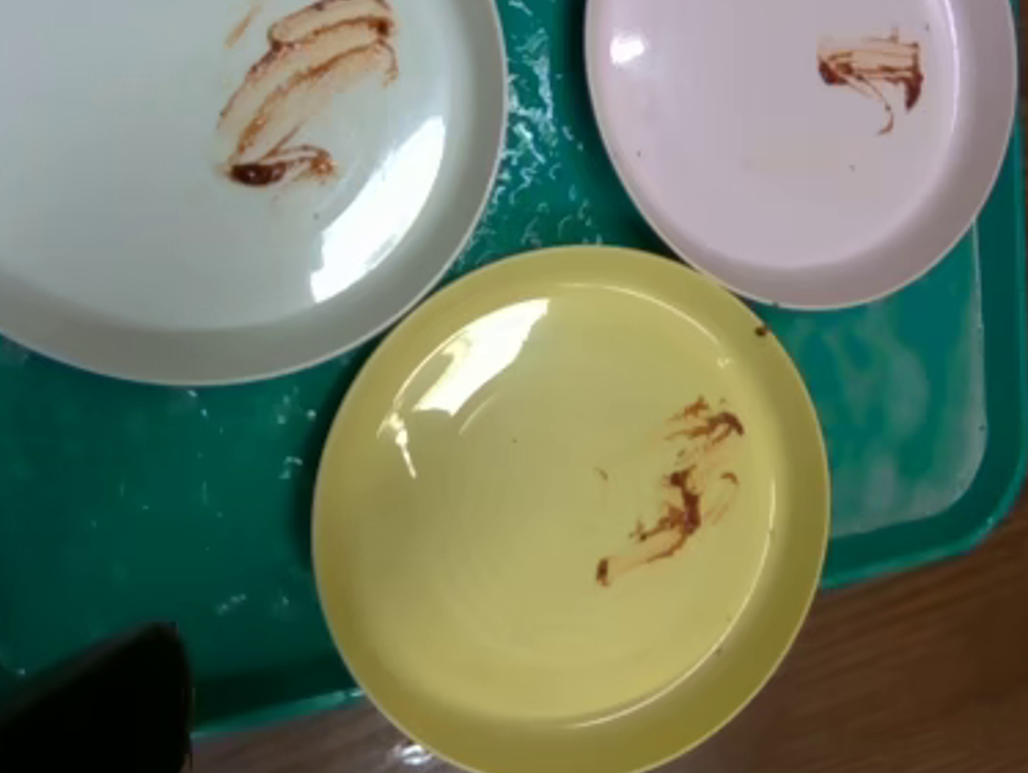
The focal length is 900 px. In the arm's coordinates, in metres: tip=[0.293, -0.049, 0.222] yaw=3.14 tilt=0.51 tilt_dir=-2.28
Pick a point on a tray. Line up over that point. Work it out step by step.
Tray: pixel (42, 515)
Going straight down, the gripper lands at: (393, 405)
Gap right in the picture ≈ -0.105 m
Gap up in the picture ≈ -0.032 m
Picture right, in the arm's axes = (cos(yaw), sin(yaw)) = (cos(3.14), sin(3.14)) = (-1.000, 0.002)
Picture up, in the arm's axes = (-sin(yaw), cos(yaw)) = (-0.002, -1.000)
Move = gap right × picture right + gap up × picture up = -0.105 × (-1.000, 0.002) + (-0.032) × (-0.002, -1.000) = (0.105, 0.032) m
New position = tip + move = (0.293, -0.049) + (0.105, 0.032) = (0.398, -0.017) m
Distance to move = √(0.105² + 0.032²) = 0.110 m
Lined up to begin with (within 0.02 m)? 0.110 ≥ 0.02, so no
